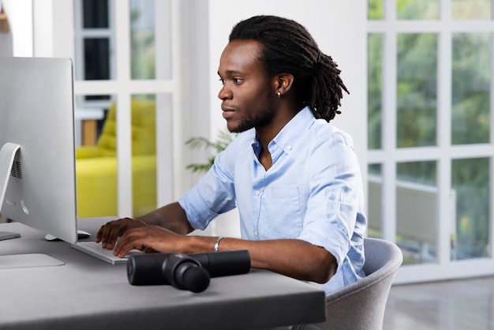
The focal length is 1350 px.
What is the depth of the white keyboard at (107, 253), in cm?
291.7
